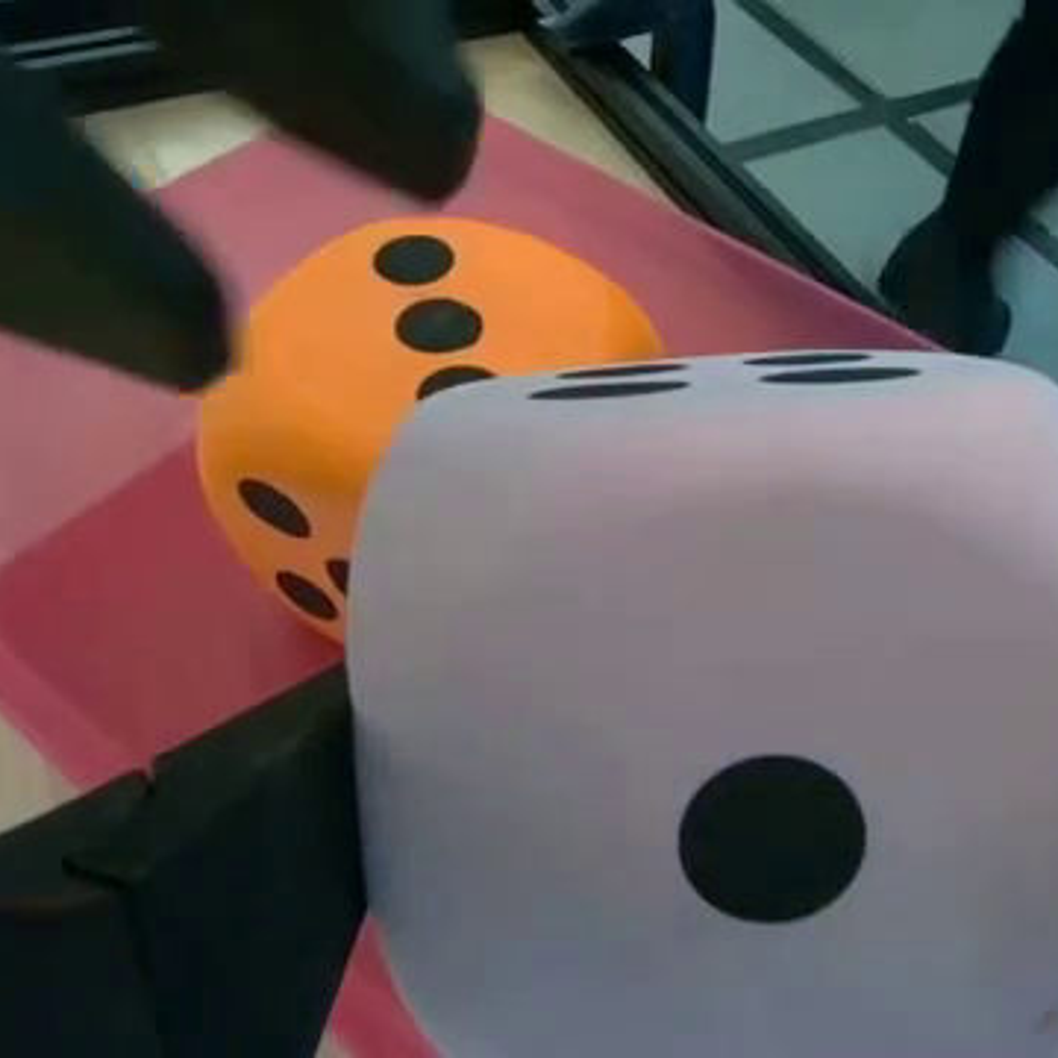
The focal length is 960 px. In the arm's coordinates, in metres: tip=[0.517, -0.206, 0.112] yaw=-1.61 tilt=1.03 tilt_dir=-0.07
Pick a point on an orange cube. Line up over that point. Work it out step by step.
Orange cube: pixel (433, 304)
Going straight down, the gripper lands at: (759, 691)
Gap right in the picture ≈ -0.057 m
Gap up in the picture ≈ 0.104 m
Picture right, in the arm's axes = (cos(yaw), sin(yaw)) = (cos(-1.61), sin(-1.61)) = (-0.039, -0.999)
Picture up, in the arm's axes = (-sin(yaw), cos(yaw)) = (0.999, -0.039)
Move = gap right × picture right + gap up × picture up = -0.057 × (-0.039, -0.999) + 0.104 × (0.999, -0.039) = (0.106, 0.053) m
New position = tip + move = (0.517, -0.206) + (0.106, 0.053) = (0.623, -0.153) m
Distance to move = √(0.106² + 0.053²) = 0.119 m
Lined up to begin with (within 0.02 m)? 0.119 ≥ 0.02, so no
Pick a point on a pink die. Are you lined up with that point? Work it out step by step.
Pink die: pixel (762, 695)
Going straight down, the gripper lands at: (759, 691)
Gap right in the picture ≈ -0.003 m
Gap up in the picture ≈ -0.014 m
Picture right, in the arm's axes = (cos(yaw), sin(yaw)) = (cos(-1.61), sin(-1.61)) = (-0.039, -0.999)
Picture up, in the arm's axes = (-sin(yaw), cos(yaw)) = (0.999, -0.039)
Move = gap right × picture right + gap up × picture up = -0.003 × (-0.039, -0.999) + (-0.014) × (0.999, -0.039) = (-0.014, 0.004) m
New position = tip + move = (0.517, -0.206) + (-0.014, 0.004) = (0.503, -0.202) m
Distance to move = √((-0.014)² + 0.004²) = 0.015 m
Lined up (within 0.02 m)? 0.015 < 0.02, so yes
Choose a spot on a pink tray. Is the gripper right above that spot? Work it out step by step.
Pink tray: pixel (48, 512)
Going straight down, the gripper lands at: (759, 691)
Gap right in the picture ≈ -0.172 m
Gap up in the picture ≈ 0.108 m
Picture right, in the arm's axes = (cos(yaw), sin(yaw)) = (cos(-1.61), sin(-1.61)) = (-0.039, -0.999)
Picture up, in the arm's axes = (-sin(yaw), cos(yaw)) = (0.999, -0.039)
Move = gap right × picture right + gap up × picture up = -0.172 × (-0.039, -0.999) + 0.108 × (0.999, -0.039) = (0.115, 0.168) m
New position = tip + move = (0.517, -0.206) + (0.115, 0.168) = (0.632, -0.038) m
Distance to move = √(0.115² + 0.168²) = 0.204 m
Lined up (within 0.02 m)? 0.204 ≥ 0.02, so no
